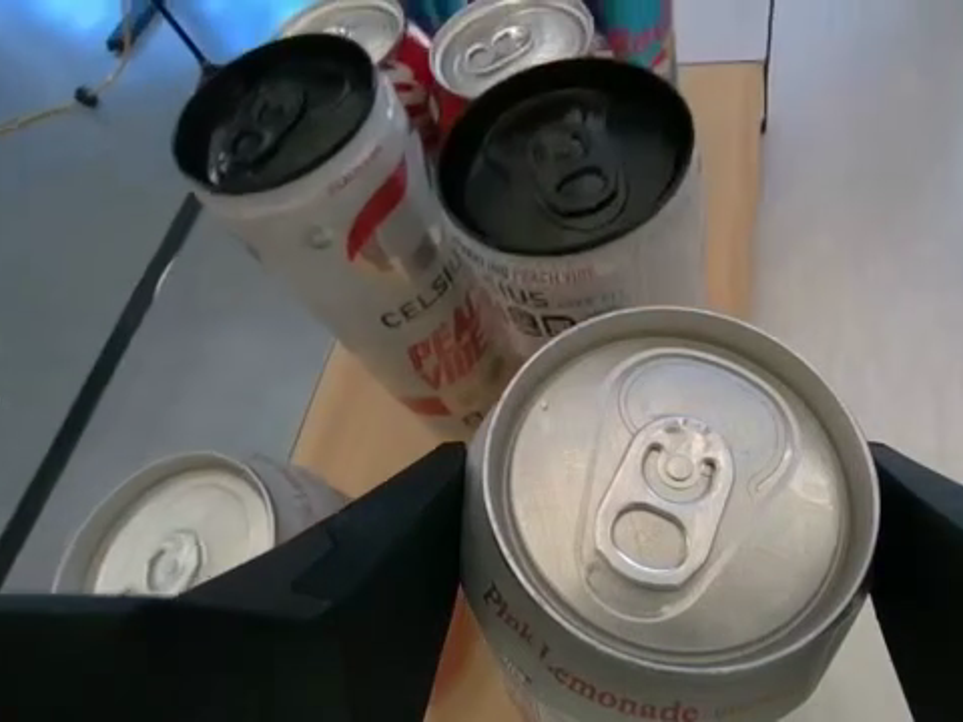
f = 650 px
Q: If I put my fingers on the left side of the silver-topped can at pixel x=175, y=552, from the camera's view, are they between the silver-topped can at pixel x=175, y=552 and the held can at pixel x=669, y=482?
A: no
Q: If a background remover erased everything farther away than the nearer of the held can at pixel x=669, y=482 and the silver-topped can at pixel x=175, y=552, would the held can at pixel x=669, y=482 be erased?
A: no
Q: Suppose each object is pasted where the other one was. Is the silver-topped can at pixel x=175, y=552 now to the left or right of the held can at pixel x=669, y=482?
A: right
